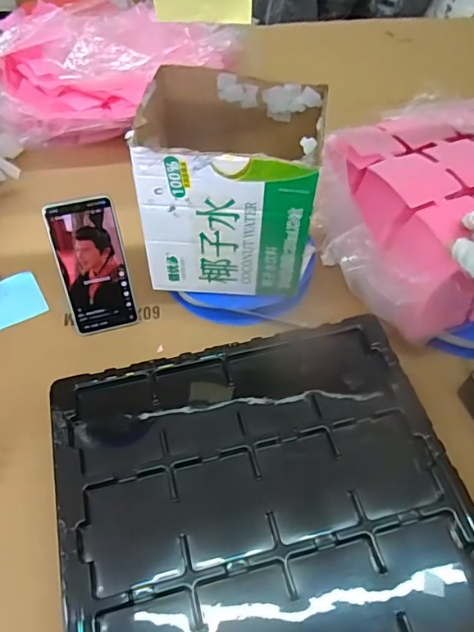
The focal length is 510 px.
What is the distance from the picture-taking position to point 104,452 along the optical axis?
50.6 cm

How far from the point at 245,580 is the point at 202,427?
5.88 inches

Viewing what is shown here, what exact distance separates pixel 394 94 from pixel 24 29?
79.5 centimetres

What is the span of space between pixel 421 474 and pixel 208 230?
0.331 metres

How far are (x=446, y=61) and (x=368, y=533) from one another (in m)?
1.068

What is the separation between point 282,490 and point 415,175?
39.9 cm

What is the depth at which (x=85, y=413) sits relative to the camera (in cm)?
52.3

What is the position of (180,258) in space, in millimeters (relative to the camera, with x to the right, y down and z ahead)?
(-66, -67, 591)

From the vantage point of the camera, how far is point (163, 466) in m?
0.490

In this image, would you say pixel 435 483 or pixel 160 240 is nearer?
pixel 435 483

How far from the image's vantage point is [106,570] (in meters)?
0.451

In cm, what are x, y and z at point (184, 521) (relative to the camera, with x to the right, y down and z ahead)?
(-4.8, 19.1, 47.0)

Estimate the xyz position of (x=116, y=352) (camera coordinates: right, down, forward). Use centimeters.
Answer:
(-14.8, 4.5, 62.3)

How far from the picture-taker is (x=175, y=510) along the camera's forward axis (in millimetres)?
475

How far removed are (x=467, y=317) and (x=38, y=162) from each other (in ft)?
2.302

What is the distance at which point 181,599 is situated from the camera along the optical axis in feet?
1.415

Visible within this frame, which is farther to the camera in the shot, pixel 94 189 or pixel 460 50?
pixel 460 50

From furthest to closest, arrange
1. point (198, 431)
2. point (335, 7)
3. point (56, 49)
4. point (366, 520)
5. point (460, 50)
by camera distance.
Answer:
point (335, 7) → point (460, 50) → point (56, 49) → point (198, 431) → point (366, 520)

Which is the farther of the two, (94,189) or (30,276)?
(94,189)

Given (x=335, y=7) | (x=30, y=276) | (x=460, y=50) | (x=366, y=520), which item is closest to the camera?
(x=366, y=520)

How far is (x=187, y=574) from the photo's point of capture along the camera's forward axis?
0.434 m

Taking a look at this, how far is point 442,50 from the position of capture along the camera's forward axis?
111.8 cm

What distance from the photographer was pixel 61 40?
2.805 ft
